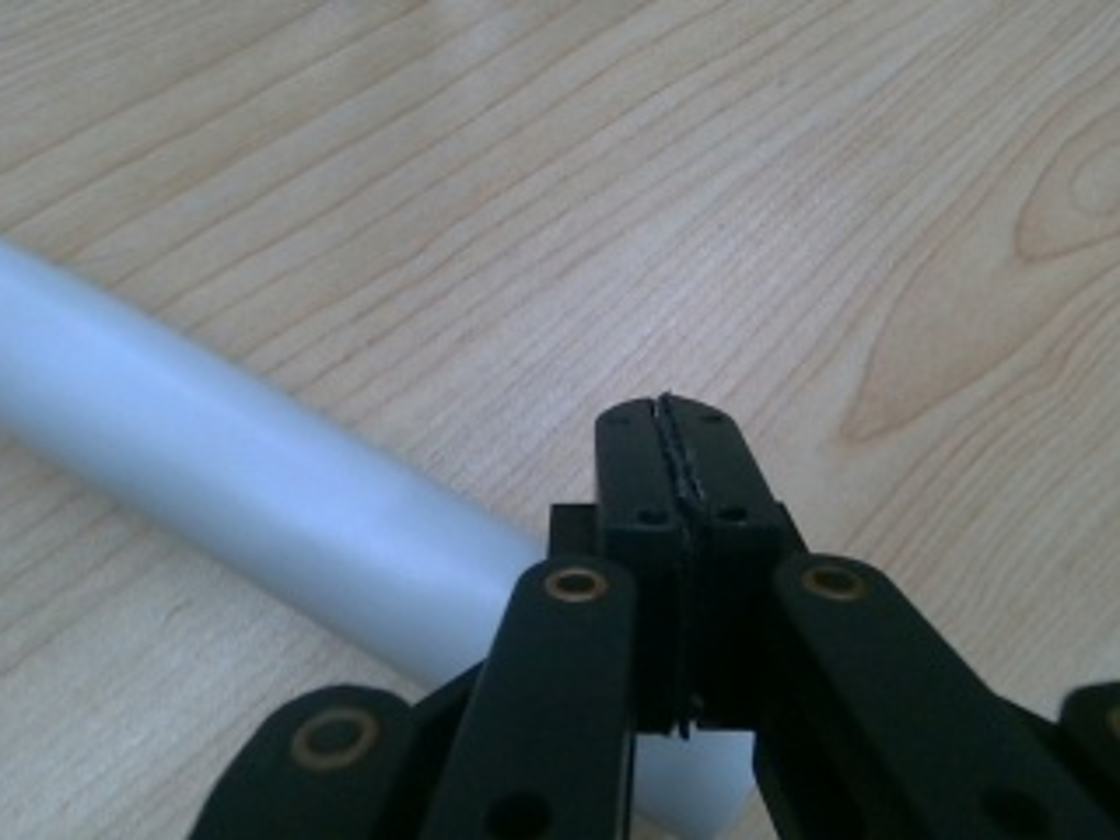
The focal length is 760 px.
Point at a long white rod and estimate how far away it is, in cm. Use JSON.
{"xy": [306, 509], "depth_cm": 10.9}
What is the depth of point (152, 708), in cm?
11.0
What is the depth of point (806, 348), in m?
0.139
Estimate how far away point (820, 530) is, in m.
0.129
